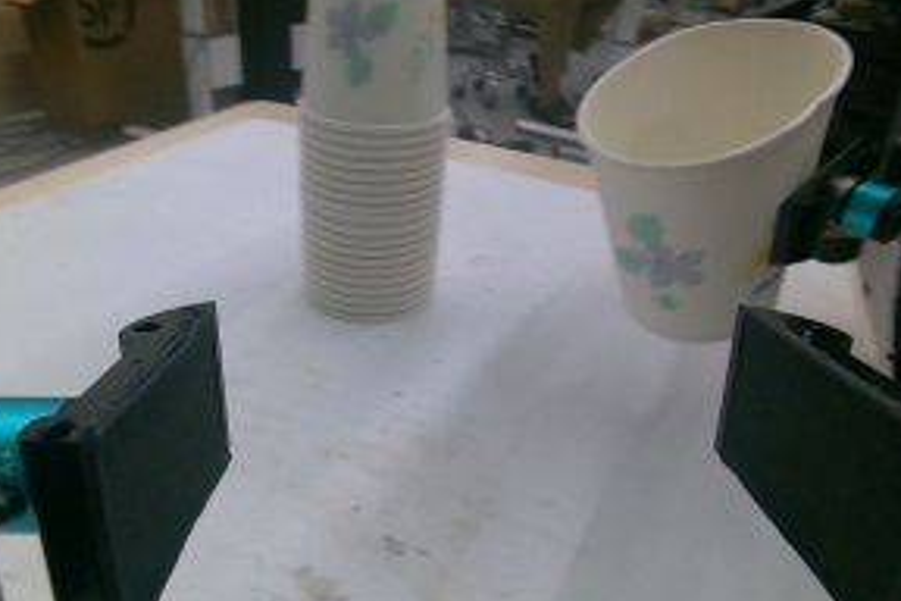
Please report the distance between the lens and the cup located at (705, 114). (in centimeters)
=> 21.8 centimeters
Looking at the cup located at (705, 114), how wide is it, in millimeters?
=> 62 millimeters
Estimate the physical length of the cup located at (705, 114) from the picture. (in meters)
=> 0.097 meters
